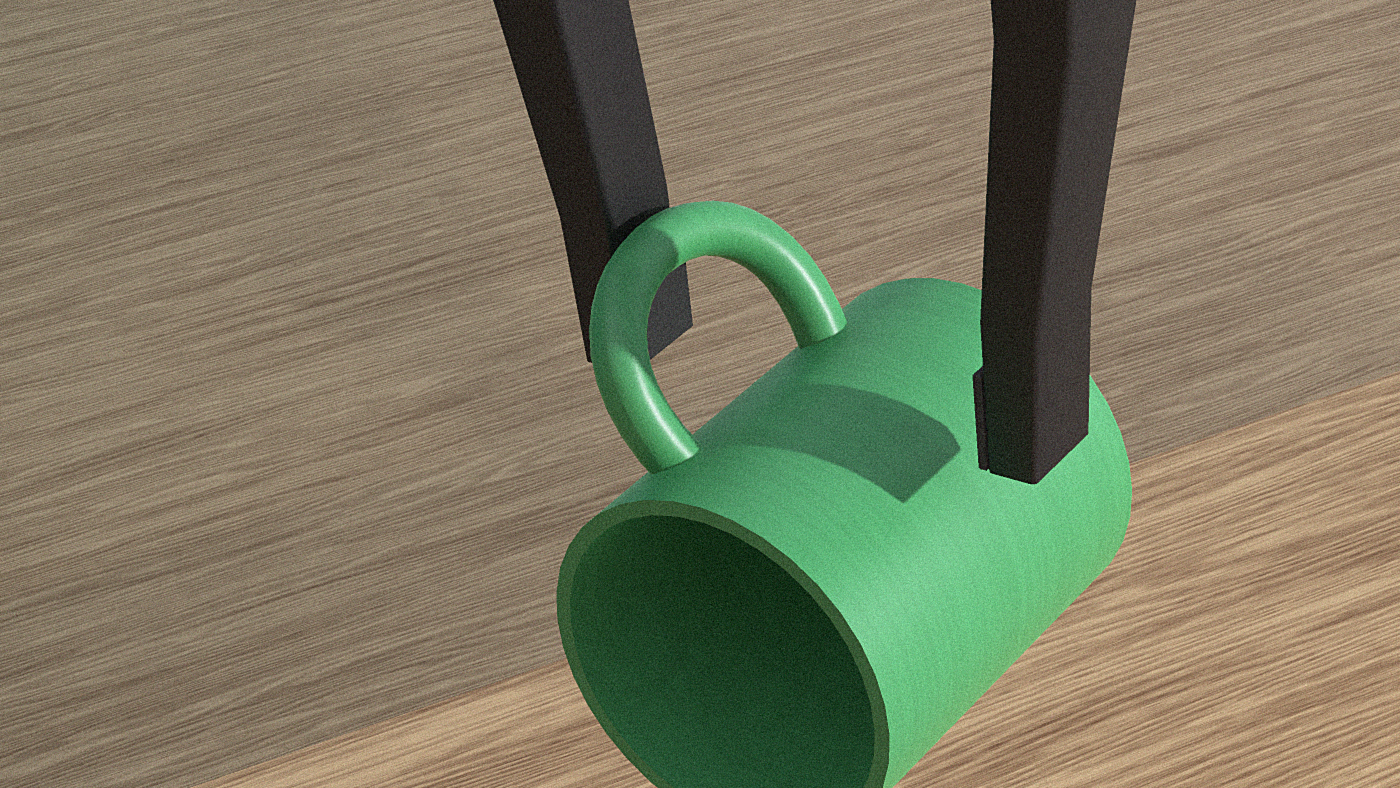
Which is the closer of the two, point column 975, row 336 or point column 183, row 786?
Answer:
Point column 975, row 336, I think.
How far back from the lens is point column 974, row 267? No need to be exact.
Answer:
275 cm from the camera.
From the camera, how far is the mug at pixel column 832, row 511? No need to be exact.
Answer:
The camera is 59 cm from the mug at pixel column 832, row 511.
